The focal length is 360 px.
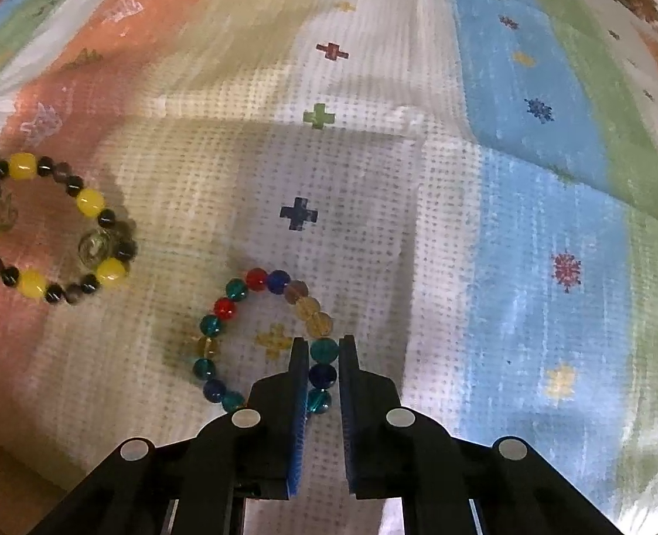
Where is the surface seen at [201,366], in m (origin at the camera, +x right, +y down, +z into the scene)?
(-0.052, 0.041, 0.137)

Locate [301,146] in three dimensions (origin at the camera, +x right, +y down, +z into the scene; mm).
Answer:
(-13, -59, 169)

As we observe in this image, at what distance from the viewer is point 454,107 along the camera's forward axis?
186 millimetres

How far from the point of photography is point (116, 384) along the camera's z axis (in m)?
0.13

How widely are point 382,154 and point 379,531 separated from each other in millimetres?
170

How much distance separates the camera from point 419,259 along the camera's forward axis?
0.15 meters

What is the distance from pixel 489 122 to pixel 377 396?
176 mm

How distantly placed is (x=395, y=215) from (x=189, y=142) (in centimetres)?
11.1

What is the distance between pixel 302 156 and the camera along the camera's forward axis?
16.8 centimetres

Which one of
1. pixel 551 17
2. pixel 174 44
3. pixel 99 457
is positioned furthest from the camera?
pixel 551 17

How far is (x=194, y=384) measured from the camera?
137mm

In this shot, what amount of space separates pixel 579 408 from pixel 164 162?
247 mm

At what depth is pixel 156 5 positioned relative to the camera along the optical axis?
0.21 m

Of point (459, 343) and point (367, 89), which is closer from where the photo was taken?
point (459, 343)

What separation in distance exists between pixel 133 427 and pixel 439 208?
0.560ft

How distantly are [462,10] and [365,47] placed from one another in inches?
4.67

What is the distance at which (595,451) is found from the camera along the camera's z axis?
0.13 metres

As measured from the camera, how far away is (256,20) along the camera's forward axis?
0.669 ft

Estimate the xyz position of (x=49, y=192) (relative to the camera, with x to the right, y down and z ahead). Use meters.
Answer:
(-0.161, -0.043, 0.158)

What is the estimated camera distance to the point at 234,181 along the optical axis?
6.42 inches

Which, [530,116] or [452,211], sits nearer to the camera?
[452,211]

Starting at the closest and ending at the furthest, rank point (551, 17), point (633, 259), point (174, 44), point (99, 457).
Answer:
1. point (99, 457)
2. point (633, 259)
3. point (174, 44)
4. point (551, 17)

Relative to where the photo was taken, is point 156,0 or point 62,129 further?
point 156,0
